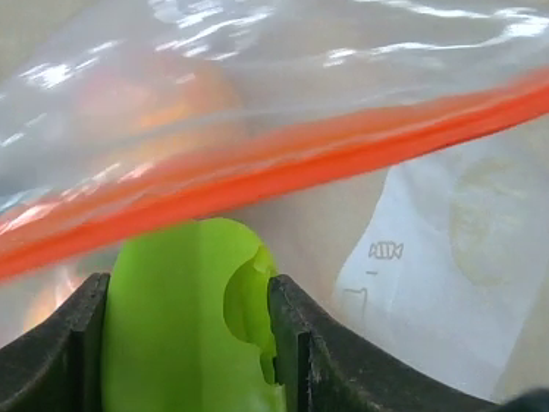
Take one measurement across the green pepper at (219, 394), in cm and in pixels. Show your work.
True size ~ 3.7 cm
Endpoints: (103, 394), (284, 394)
Size in the image = 284 - 103 = 181 px
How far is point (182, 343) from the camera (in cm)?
12.0
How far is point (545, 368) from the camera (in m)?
0.196
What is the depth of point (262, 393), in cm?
11.5
